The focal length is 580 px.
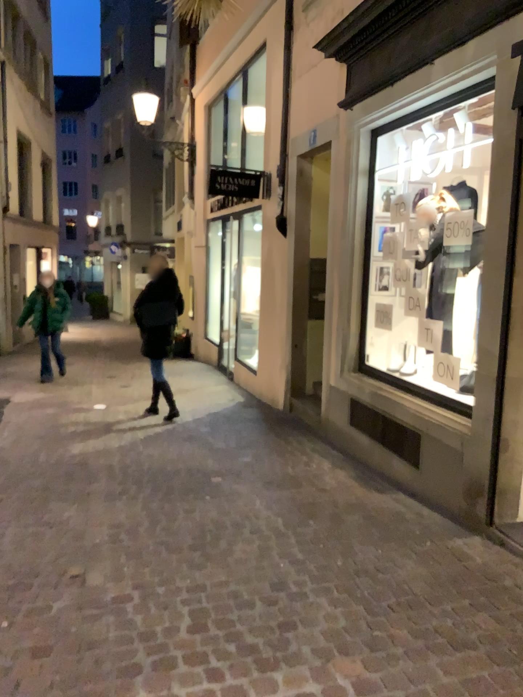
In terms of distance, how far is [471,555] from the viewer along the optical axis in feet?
9.73

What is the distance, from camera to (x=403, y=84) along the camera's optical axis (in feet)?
12.7

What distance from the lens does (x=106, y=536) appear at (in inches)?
127

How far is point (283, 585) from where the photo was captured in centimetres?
268

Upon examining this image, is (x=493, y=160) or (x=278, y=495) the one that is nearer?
(x=493, y=160)

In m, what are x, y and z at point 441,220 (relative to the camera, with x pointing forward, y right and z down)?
(4.09, 1.27, -0.85)

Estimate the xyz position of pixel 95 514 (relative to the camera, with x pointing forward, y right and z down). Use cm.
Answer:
(352, -100, 105)

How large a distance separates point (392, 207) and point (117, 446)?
9.84 feet

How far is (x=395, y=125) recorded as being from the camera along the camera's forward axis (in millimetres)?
4320

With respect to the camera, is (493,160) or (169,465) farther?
(169,465)

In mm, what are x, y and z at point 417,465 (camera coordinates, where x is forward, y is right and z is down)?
(3883, 1042, 832)

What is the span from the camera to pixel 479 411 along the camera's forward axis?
3225mm

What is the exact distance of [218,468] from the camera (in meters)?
4.43

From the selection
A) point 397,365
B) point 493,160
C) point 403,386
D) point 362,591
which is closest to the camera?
point 362,591

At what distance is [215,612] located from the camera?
2.46 metres

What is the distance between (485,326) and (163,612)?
85.0 inches

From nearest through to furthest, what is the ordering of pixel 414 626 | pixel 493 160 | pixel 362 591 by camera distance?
pixel 414 626
pixel 362 591
pixel 493 160

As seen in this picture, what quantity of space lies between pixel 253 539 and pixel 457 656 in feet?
4.21

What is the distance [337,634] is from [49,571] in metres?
1.41

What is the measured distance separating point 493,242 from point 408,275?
4.71 ft

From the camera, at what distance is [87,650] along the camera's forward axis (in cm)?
221

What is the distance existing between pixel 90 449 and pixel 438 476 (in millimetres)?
2834

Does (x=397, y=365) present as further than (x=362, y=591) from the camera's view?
Yes
